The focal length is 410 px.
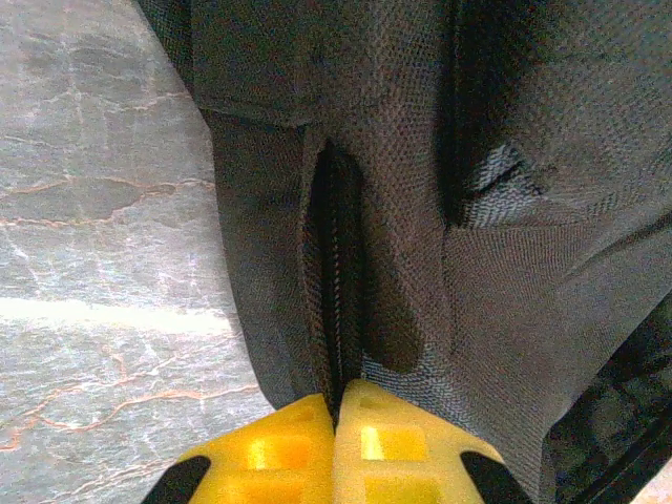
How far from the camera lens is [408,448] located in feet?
0.233

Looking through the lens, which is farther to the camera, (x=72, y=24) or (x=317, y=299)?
(x=72, y=24)

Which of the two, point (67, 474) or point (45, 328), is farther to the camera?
point (67, 474)

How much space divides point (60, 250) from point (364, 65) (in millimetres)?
143

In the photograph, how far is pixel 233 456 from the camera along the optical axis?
64 mm

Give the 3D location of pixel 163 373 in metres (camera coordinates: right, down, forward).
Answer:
(-0.080, 0.057, 0.195)

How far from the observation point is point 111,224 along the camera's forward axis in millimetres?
163

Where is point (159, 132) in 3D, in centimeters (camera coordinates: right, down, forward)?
(-6.6, -4.7, 15.9)

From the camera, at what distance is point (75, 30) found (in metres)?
0.137

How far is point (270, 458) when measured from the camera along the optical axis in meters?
0.072

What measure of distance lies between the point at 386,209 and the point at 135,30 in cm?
12.4

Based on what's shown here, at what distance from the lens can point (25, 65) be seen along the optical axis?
0.134 m

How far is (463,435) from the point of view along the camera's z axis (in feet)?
0.222

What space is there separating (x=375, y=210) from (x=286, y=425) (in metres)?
0.043

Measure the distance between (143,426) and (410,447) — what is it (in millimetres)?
175

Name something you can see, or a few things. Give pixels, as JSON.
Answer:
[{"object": "student bag", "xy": [473, 211]}]

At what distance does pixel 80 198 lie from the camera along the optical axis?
155 millimetres

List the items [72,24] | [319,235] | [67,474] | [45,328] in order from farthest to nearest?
[67,474]
[45,328]
[72,24]
[319,235]
